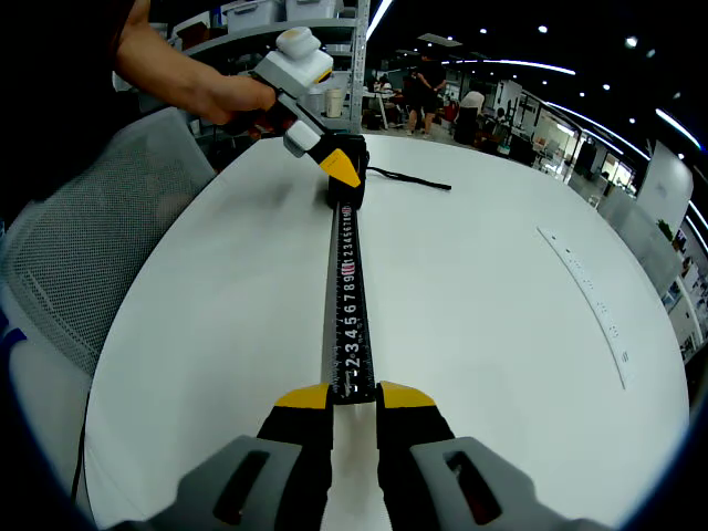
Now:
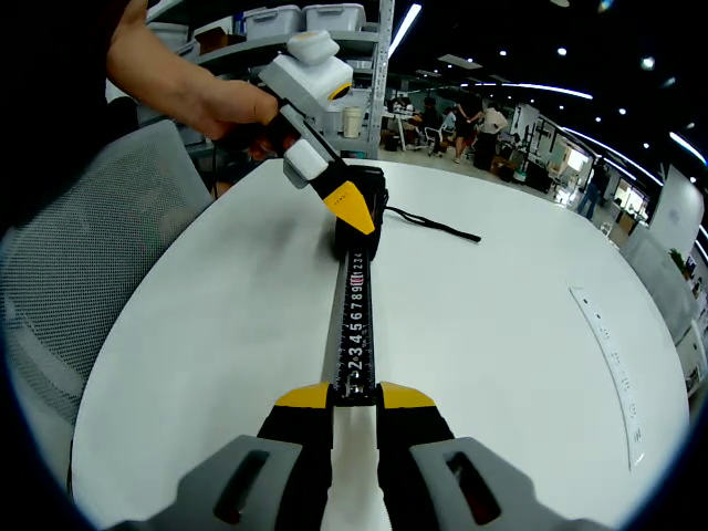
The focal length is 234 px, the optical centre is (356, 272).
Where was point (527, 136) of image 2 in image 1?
[509, 111]
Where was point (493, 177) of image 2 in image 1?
[477, 151]
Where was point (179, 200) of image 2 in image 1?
[185, 178]
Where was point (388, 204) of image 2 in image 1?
[370, 164]
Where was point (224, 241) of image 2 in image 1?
[231, 204]
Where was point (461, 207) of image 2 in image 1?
[436, 168]
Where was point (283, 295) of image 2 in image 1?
[288, 235]
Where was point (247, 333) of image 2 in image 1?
[260, 263]
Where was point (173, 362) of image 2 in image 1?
[195, 295]
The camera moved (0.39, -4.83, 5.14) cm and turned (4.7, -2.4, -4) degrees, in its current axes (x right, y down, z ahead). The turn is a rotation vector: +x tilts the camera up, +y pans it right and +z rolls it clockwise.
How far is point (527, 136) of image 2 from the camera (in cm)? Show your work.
Match in image 1: (509, 111)
Lens distortion: too large to triangulate
Depth by eye ≈ 351.1 cm
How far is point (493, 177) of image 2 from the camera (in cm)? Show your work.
Match in image 1: (477, 151)
Lens distortion: too large to triangulate
Depth by eye ≈ 346.7 cm
